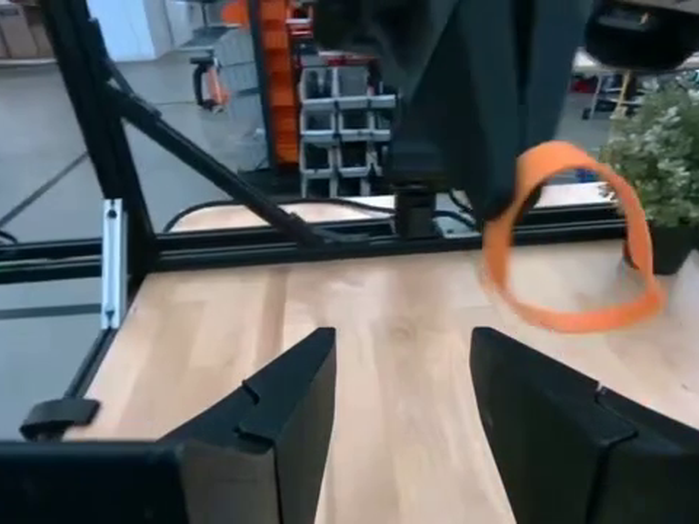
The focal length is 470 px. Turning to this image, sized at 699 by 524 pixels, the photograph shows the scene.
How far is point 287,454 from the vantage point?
0.205 feet

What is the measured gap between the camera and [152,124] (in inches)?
20.47

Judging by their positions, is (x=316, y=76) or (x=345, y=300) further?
(x=316, y=76)

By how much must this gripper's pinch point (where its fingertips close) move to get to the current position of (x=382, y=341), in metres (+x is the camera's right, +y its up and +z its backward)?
(0.022, -0.063, -0.378)

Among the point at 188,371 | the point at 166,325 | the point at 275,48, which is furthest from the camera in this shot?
the point at 275,48

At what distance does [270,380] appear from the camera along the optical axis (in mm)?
75

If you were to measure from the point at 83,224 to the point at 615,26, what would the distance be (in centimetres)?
278.8

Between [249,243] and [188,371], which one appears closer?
[188,371]

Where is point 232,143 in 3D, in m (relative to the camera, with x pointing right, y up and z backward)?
(-0.811, 0.822, -3.270)

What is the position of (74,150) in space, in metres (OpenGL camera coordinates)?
(-2.028, 0.823, -3.482)

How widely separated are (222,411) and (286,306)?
0.48m

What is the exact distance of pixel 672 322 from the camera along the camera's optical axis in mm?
489

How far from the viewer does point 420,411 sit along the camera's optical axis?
40.9 centimetres

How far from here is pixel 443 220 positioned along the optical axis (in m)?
0.64

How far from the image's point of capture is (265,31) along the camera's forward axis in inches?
88.55

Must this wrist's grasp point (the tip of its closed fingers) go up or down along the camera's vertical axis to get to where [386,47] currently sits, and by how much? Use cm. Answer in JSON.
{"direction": "up", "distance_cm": 7.4}

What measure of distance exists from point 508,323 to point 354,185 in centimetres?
184.0

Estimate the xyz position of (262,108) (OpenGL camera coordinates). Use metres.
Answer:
(-0.455, 0.807, -2.478)

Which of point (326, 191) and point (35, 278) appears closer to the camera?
point (35, 278)

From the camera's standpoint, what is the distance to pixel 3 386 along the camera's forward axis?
158.3 cm

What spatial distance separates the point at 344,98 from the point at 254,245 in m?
1.58

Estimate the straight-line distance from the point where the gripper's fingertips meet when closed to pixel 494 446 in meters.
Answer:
0.03

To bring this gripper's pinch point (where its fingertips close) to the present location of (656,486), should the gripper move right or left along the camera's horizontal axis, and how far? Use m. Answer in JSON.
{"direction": "right", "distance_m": 0.020}

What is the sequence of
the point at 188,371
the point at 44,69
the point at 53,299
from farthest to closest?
the point at 44,69
the point at 53,299
the point at 188,371

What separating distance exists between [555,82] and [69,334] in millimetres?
2070

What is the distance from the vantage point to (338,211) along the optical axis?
0.72 meters

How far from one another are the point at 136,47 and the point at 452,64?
6.09m
